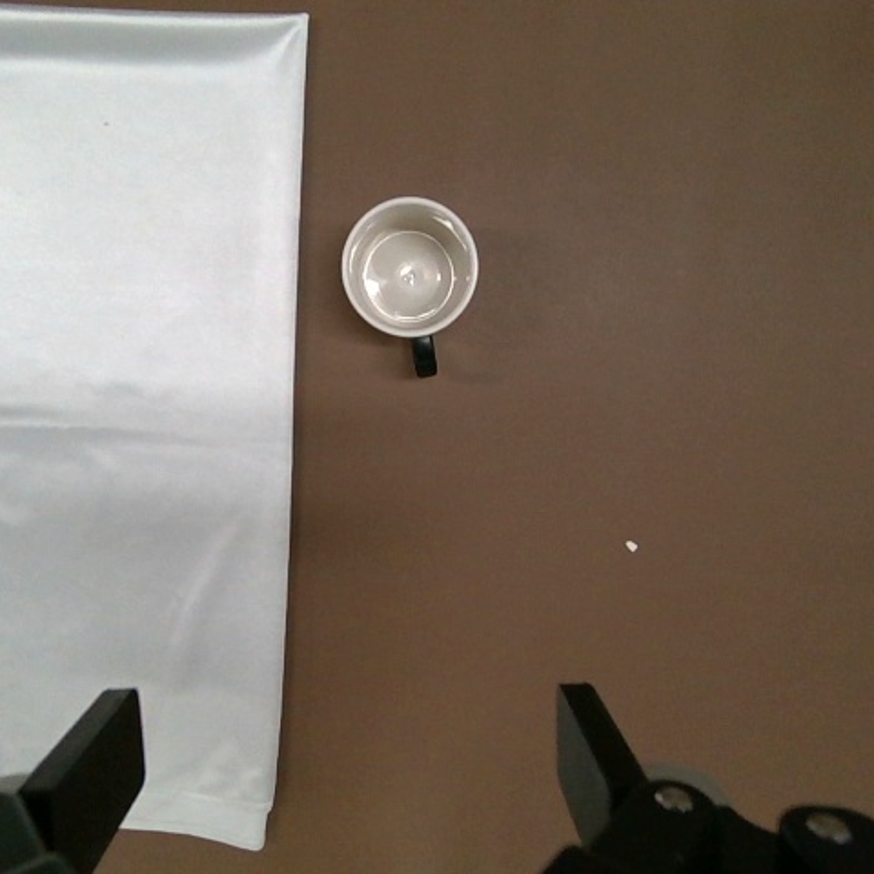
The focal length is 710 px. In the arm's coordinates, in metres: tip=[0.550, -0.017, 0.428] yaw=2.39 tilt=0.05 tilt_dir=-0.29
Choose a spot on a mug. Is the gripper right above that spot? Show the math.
Mug: pixel (412, 255)
Spot straight below the gripper: (400, 441)
Offset right in the image ~ 0.012 m
Offset up in the image ~ 0.150 m
Image right, in the arm's axes = (cos(yaw), sin(yaw)) = (cos(2.39), sin(2.39)) = (-0.731, 0.683)
Image up, in the arm's axes = (-sin(yaw), cos(yaw)) = (-0.683, -0.731)
Move = offset right * image right + offset up * image up = 0.012 * (-0.731, 0.683) + 0.150 * (-0.683, -0.731) = (-0.111, -0.101) m
Goal = tip + move = (0.550, -0.017) + (-0.111, -0.101) = (0.439, -0.118) m
Distance to move = sqrt((-0.111)**2 + (-0.101)**2) = 0.150 m
Lined up (within 0.02 m)? 0.150 >= 0.02, so no
